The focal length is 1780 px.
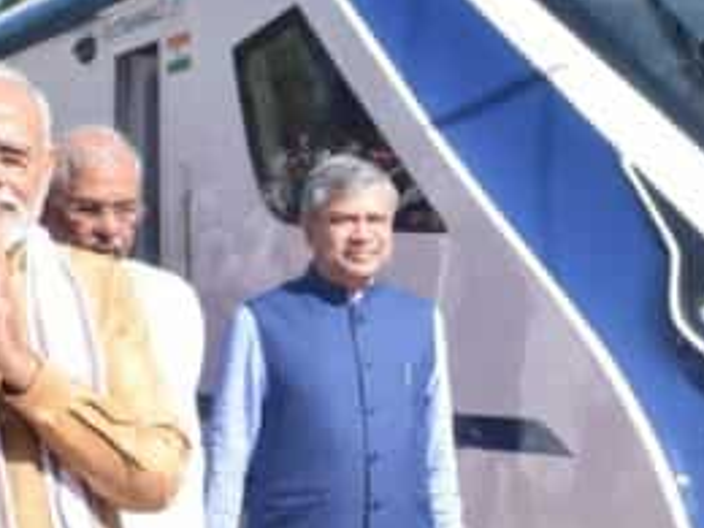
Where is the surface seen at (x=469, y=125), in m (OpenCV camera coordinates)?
(0.29, -0.34, 4.34)

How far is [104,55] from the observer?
6422 mm

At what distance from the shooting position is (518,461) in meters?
3.97

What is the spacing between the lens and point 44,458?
2.25 m

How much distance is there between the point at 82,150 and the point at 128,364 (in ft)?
4.43

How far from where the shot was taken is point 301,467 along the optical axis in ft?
11.1

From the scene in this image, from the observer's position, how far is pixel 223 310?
549 centimetres

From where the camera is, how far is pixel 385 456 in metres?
3.38

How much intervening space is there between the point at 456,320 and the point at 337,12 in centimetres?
101

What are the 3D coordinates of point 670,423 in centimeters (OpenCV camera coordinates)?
(66, 33, 368)

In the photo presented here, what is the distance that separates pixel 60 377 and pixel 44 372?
0.08 feet

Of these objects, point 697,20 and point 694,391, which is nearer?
point 694,391

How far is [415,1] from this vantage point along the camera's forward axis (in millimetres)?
4656

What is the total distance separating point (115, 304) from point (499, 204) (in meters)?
1.88

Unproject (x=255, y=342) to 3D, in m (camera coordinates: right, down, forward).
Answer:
(-0.18, 0.15, 3.46)

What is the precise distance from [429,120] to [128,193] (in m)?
1.03

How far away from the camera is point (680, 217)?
394 cm

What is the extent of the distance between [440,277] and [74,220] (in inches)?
41.0

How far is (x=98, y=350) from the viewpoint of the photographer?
2326mm
